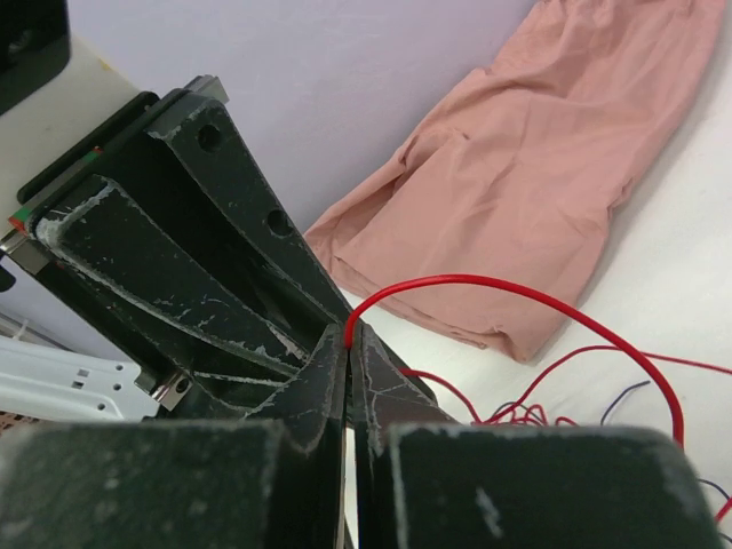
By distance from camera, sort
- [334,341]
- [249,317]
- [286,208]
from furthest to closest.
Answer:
[286,208] > [249,317] > [334,341]

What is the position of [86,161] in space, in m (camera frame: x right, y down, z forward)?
(-0.073, -0.030, 0.127)

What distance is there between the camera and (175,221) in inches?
5.67

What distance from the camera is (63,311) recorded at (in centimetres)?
67.7

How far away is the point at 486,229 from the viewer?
51.4 cm

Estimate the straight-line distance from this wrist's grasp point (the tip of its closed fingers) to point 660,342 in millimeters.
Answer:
303

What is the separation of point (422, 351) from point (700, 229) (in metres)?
0.25

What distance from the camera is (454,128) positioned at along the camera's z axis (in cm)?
61.3

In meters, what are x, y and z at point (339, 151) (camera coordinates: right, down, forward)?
(-0.037, -0.167, 0.672)

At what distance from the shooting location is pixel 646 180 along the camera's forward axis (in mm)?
445

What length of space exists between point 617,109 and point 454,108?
19.9 centimetres

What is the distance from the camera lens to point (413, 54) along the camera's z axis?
0.63 metres

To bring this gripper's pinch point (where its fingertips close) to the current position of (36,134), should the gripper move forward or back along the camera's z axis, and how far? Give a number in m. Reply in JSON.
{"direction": "back", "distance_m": 0.025}

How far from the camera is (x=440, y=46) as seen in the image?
63.5 centimetres

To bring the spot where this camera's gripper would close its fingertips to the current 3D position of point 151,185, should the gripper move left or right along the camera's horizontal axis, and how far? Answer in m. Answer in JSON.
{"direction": "left", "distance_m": 0.056}

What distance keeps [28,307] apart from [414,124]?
584 mm

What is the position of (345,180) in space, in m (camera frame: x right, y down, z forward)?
(-0.028, -0.133, 0.700)

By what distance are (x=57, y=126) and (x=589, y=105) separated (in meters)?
0.50

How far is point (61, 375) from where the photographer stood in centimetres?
39.1

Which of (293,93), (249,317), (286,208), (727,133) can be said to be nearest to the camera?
(249,317)

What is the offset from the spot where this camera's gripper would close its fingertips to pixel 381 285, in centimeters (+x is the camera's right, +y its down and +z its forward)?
(2.2, -0.5, 40.0)

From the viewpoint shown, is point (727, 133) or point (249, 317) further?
point (727, 133)

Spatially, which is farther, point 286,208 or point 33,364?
point 286,208

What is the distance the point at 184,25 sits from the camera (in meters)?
0.53

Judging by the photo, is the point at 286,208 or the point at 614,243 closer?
the point at 614,243

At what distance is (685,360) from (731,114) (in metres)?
0.24

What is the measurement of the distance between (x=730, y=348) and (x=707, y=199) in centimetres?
13.4
